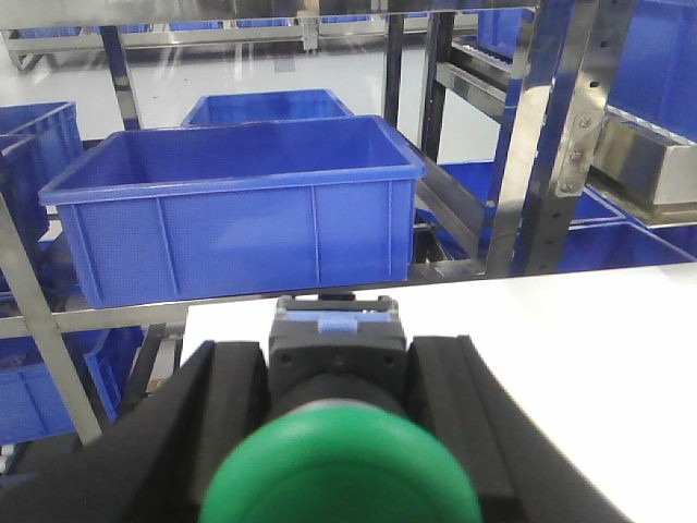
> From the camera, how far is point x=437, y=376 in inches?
4.0 inches
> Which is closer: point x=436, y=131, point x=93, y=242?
point x=93, y=242
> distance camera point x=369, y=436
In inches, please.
2.9 inches
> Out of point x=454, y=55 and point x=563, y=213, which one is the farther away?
point x=454, y=55
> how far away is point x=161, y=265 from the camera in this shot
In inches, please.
27.6 inches
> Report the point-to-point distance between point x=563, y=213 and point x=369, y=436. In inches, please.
30.5 inches
